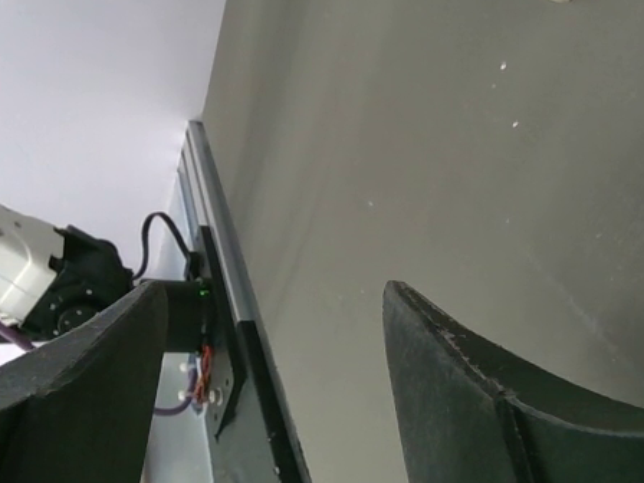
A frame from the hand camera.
Point (38, 65) is less than 56 in from camera, true?
Yep.
What's the distance from my viewpoint to point (500, 121) (inches)? Reply in plain English.
I'd estimate 7.2 in.
Give me the range from the camera to point (39, 296). [inches] Reply in plain English.
It's about 15.9 in away.
